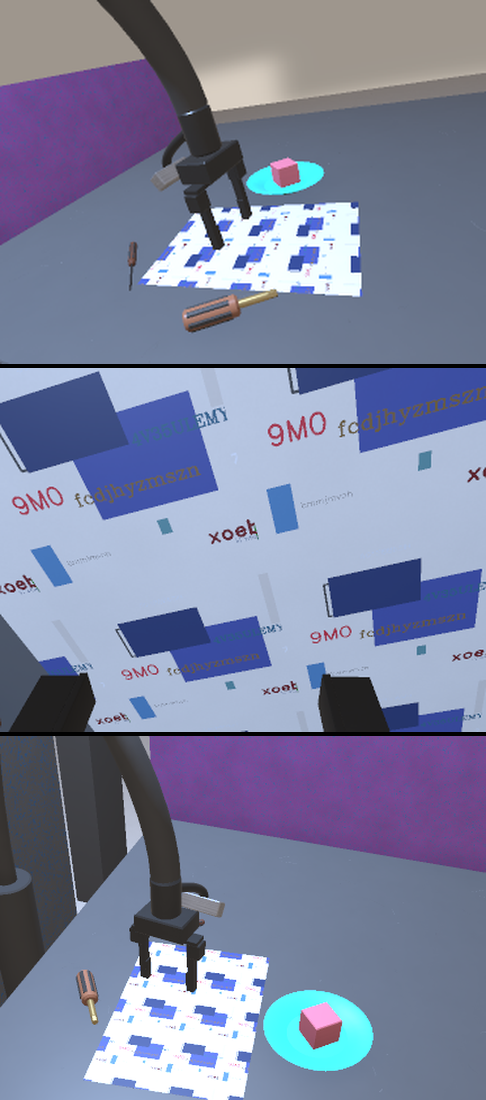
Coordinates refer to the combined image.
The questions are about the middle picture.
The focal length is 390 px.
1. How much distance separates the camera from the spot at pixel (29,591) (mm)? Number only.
132
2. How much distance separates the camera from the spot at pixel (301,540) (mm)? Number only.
126
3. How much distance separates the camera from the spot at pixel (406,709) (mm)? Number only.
171
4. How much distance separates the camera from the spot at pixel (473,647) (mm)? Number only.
153
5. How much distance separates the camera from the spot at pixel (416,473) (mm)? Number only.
116
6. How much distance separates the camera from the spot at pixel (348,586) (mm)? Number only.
135
